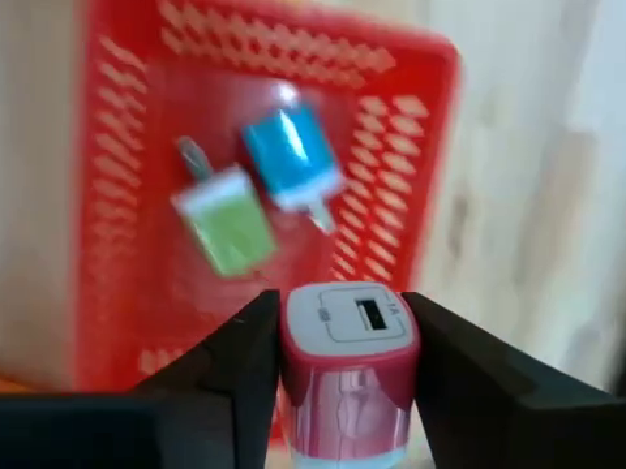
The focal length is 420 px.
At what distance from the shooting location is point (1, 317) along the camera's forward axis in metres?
0.173

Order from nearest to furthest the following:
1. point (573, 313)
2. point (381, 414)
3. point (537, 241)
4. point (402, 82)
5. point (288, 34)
1. point (381, 414)
2. point (288, 34)
3. point (402, 82)
4. point (537, 241)
5. point (573, 313)

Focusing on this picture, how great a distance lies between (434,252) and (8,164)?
7.71 inches

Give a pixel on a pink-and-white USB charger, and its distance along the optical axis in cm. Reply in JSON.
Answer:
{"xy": [350, 371], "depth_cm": 8.2}

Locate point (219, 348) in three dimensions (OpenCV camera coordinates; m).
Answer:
(-0.016, 0.020, 0.073)

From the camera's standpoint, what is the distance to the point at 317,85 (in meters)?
0.173

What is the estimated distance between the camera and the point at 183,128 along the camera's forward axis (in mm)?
170

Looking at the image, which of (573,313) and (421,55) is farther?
(573,313)

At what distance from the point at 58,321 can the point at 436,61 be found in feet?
0.595

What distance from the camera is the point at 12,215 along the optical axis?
16.4 centimetres

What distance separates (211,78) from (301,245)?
82mm

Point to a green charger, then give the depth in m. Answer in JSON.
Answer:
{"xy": [226, 222], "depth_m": 0.157}

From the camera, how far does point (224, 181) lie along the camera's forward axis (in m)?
0.153

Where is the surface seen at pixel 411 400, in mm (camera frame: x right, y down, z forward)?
(21, 35, 90)

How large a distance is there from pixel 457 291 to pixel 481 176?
0.063 metres

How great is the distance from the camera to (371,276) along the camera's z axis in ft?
0.577

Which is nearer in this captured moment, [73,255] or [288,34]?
[288,34]

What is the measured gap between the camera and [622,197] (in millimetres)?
250

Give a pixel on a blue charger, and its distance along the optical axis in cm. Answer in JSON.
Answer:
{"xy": [291, 156], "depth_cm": 15.8}

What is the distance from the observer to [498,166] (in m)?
0.221
